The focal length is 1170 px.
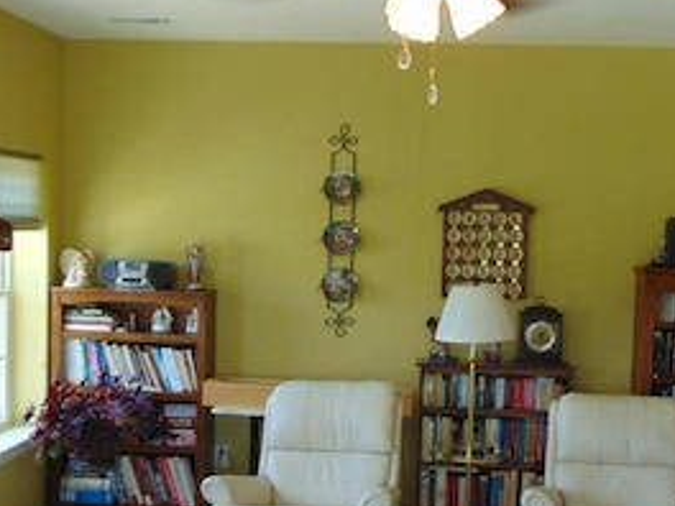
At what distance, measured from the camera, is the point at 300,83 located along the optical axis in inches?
262

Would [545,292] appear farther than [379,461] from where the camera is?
Yes

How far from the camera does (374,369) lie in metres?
6.64

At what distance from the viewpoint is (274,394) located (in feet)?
18.5

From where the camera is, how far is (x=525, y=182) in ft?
21.5

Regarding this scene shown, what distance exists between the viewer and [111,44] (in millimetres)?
6737

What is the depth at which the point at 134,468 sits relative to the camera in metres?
6.44

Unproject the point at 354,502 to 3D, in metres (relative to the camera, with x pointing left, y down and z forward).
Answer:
(-0.08, 1.17, 5.40)

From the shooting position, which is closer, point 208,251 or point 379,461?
point 379,461

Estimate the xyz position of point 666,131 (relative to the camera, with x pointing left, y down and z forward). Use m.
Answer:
(-1.81, -0.66, 6.51)

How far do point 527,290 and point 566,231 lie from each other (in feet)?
1.27

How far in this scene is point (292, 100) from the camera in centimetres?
665

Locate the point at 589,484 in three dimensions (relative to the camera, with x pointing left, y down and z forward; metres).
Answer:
(-1.17, 1.08, 5.39)

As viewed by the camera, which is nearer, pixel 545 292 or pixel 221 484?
pixel 221 484

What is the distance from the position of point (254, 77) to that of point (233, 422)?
6.43ft

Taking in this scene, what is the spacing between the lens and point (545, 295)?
656cm

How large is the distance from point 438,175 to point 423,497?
1.80 metres

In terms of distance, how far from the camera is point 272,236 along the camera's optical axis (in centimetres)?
668

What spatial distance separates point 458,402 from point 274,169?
5.49ft

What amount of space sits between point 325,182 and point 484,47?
115 centimetres

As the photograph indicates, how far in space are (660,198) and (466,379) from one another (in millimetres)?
1473
